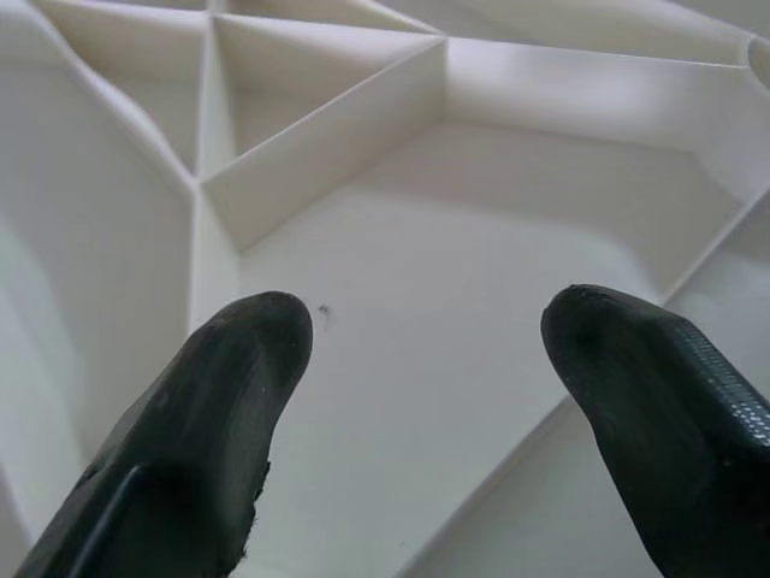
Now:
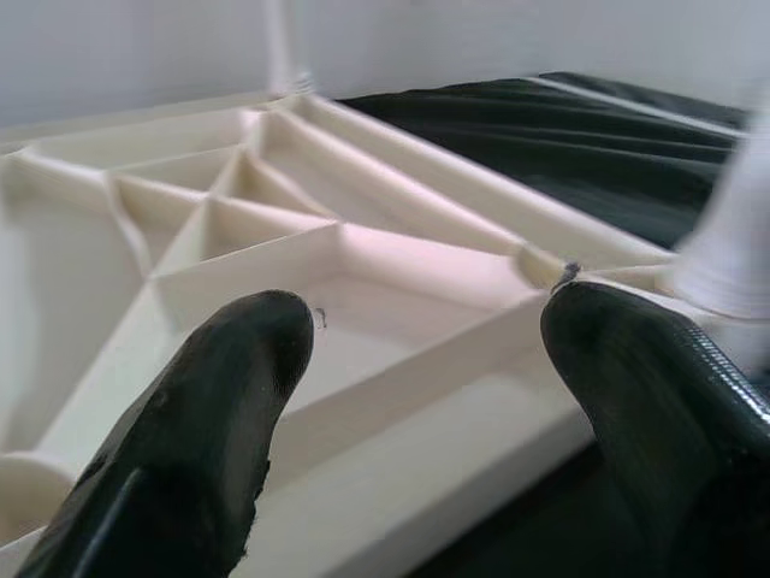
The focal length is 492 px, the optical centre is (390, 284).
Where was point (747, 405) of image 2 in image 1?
on the gripper
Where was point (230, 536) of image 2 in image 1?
on the gripper
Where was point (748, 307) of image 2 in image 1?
out of view
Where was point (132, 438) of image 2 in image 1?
on the gripper
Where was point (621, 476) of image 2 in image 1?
on the gripper
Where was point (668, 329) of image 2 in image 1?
on the gripper
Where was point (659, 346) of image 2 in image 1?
on the gripper
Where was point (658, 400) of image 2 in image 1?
on the gripper
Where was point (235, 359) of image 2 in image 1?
on the gripper
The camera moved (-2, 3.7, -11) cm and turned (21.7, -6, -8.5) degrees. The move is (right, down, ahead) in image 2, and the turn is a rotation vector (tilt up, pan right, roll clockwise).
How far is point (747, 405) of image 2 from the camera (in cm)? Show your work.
In image 1: it moves with the camera, so can't triangulate
Depth ≈ 5.9 cm
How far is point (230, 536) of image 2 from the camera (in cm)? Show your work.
In image 1: it moves with the camera, so can't triangulate
Depth ≈ 6.5 cm
